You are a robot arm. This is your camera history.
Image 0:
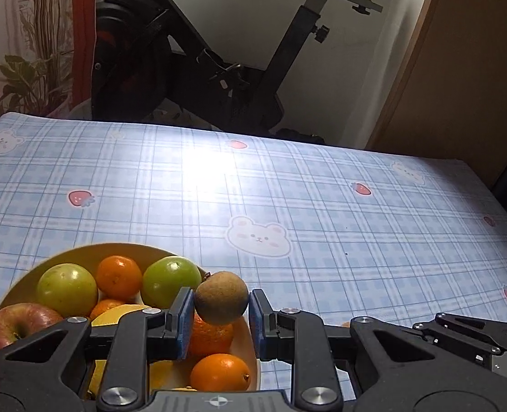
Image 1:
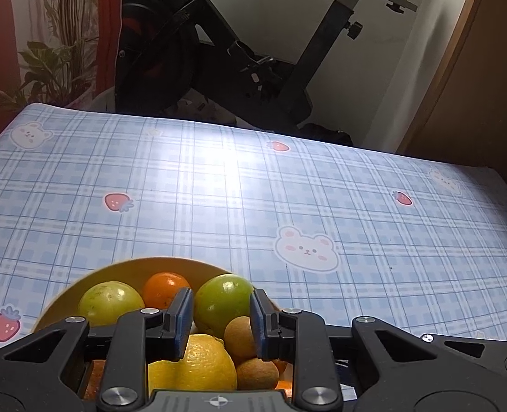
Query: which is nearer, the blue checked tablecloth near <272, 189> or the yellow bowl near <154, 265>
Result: The yellow bowl.
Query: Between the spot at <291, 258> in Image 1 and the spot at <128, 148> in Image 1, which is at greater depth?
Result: The spot at <128, 148> in Image 1.
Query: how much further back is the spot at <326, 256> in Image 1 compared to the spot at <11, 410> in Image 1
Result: Approximately 0.276 m.
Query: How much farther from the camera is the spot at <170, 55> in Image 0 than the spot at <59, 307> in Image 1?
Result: 0.806 m.
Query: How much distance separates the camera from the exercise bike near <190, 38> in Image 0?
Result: Approximately 0.929 m.
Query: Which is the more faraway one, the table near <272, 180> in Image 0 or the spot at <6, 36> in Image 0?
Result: The spot at <6, 36> in Image 0.
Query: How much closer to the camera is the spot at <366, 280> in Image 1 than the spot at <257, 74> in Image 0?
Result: 0.662 m.
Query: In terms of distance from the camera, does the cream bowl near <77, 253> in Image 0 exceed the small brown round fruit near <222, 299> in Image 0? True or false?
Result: True.
